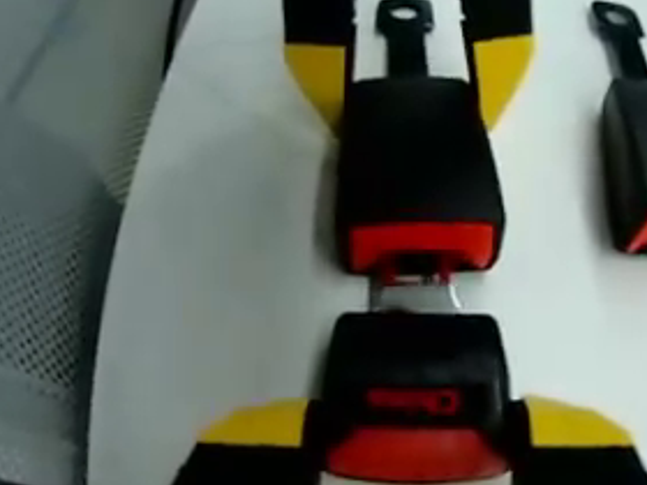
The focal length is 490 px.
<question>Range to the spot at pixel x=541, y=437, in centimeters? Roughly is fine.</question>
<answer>9 cm.</answer>
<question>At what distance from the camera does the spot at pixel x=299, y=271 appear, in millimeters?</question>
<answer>Maybe 169 mm.</answer>
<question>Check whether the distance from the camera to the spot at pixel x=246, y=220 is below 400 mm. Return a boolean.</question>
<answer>true</answer>
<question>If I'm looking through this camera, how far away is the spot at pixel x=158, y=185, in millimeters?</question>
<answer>Roughly 196 mm.</answer>
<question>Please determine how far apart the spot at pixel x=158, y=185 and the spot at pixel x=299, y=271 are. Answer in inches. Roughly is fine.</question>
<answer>It comes to 3 in.</answer>
